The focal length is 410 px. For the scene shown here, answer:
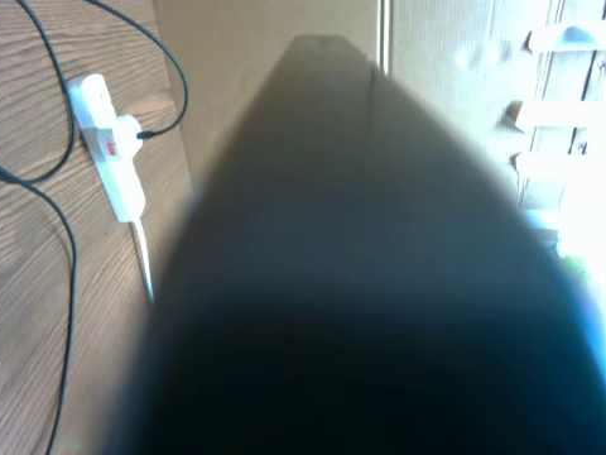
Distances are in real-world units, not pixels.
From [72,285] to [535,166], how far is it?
0.912 meters

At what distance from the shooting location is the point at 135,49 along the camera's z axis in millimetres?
678

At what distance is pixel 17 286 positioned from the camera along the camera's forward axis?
0.390 meters

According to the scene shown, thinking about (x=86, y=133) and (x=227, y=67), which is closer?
(x=86, y=133)

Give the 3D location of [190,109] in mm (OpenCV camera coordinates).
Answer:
(-240, -250, 859)

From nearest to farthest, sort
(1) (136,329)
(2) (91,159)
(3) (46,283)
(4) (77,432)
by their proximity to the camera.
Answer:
(3) (46,283) < (4) (77,432) < (2) (91,159) < (1) (136,329)

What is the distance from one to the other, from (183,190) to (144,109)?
8.45 inches

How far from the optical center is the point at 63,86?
1.569 feet

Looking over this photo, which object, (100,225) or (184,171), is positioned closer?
(100,225)

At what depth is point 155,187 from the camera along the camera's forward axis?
73.1cm

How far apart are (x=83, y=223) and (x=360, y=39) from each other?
23.74 inches

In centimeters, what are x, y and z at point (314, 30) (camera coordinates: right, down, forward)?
(2.2, -37.9, 79.1)

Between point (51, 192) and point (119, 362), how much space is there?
0.265 metres

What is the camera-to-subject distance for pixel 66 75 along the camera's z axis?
486 millimetres

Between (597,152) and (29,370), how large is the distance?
3.516ft

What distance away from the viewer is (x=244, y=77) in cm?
83.1

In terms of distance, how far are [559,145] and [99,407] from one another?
974 millimetres

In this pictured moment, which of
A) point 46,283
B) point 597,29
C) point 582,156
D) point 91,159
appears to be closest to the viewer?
point 46,283

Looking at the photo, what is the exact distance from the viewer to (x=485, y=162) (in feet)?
2.962

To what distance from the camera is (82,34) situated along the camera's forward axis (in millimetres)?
524

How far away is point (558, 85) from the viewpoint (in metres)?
0.826

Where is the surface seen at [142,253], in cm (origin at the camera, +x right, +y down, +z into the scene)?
(-26.4, 4.2, 66.0)

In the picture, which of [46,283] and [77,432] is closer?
[46,283]
